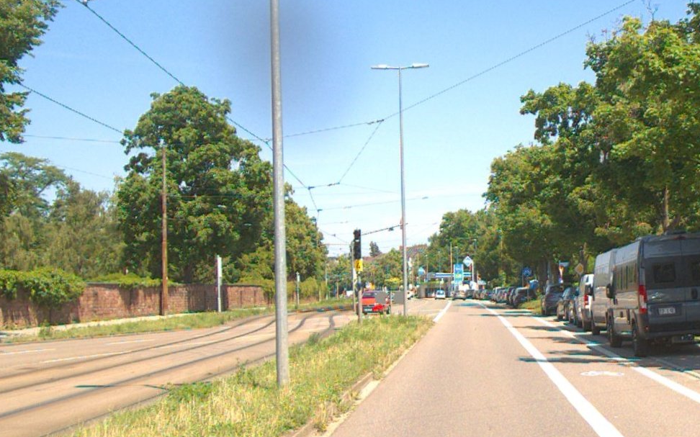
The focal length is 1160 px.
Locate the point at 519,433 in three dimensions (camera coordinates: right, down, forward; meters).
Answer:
(1.81, 2.19, 12.30)

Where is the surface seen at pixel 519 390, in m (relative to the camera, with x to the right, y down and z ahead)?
(2.58, 2.51, 17.56)

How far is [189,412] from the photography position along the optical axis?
12.9 meters

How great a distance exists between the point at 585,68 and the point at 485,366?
65.5ft

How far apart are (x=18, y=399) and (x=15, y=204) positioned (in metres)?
27.8

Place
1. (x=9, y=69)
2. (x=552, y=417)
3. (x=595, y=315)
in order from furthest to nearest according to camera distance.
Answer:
(x=9, y=69) → (x=595, y=315) → (x=552, y=417)

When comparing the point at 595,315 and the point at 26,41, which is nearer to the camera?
the point at 595,315

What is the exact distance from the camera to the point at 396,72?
4841 cm

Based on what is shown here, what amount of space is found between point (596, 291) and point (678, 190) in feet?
17.4

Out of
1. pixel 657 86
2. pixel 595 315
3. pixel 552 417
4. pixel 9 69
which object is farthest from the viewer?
pixel 9 69

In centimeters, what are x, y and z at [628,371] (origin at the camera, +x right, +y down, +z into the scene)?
(516, 271, 2112)

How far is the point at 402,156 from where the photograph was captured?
4822 cm

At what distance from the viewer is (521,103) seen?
2387 inches

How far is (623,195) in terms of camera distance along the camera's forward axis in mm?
40564

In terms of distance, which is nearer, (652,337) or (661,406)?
(661,406)

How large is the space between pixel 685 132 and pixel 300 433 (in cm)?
2018

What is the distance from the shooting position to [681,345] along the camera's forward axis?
83.9 feet

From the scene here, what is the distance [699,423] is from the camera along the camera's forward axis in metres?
12.9

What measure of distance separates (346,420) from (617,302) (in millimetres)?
15965

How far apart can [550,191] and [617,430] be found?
48.5 meters

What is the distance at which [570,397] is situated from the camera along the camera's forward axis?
16162mm

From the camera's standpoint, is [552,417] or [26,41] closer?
[552,417]

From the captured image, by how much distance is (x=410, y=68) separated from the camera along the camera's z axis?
1889 inches
